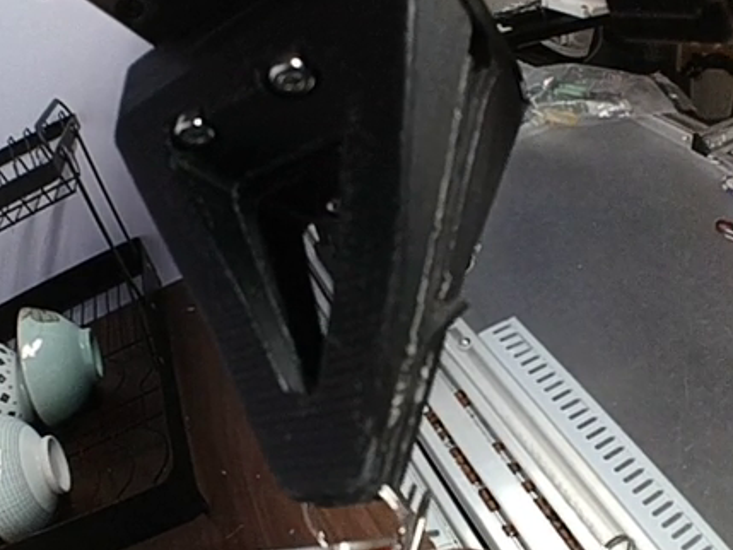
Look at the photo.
Camera distance of the point at (467, 432)? Reply in plain English. The depth is 420 mm.
Pick the nearer of the point at (171, 492) and the point at (675, 125). Reply in plain English. The point at (171, 492), by the look of it.
What is the direct line distance between the point at (260, 65) and the point at (457, 328)? Reply in plain English. roughly 443 mm
Am I right that the point at (260, 65) is closer to the camera than the point at (457, 328), or not? Yes or no? yes
Estimate how far from the lens the point at (301, 424) is. Reply in plain English. Looks like 77 mm.
Distance of the point at (467, 432) relative to the point at (301, 424)? Reply in plain English. I get 368 mm.
How far off is the point at (475, 5) from whoever took this picture? Reply in plain English. 91 mm, roughly.
What's the distance between the point at (475, 5) and the point at (675, 125)? Reply in plain English. I get 745 mm.
